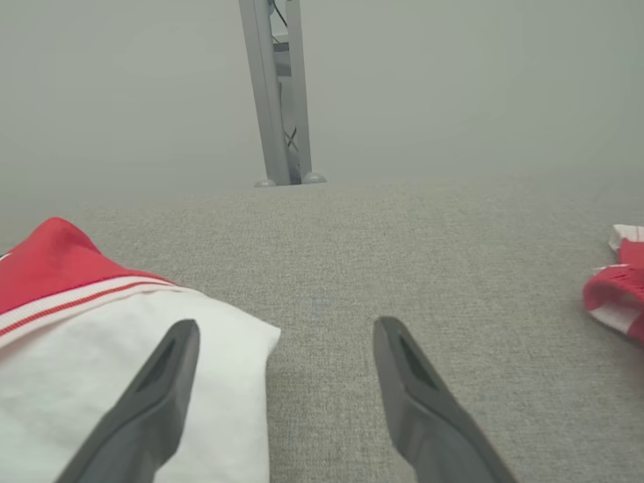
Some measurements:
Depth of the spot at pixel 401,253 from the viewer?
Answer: About 269 millimetres
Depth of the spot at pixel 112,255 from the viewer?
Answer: About 283 millimetres
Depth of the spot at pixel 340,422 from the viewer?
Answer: About 168 millimetres
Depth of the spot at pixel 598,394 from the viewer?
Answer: About 178 millimetres
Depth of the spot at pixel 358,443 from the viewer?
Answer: About 161 millimetres
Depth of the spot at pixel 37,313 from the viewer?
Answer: About 138 millimetres
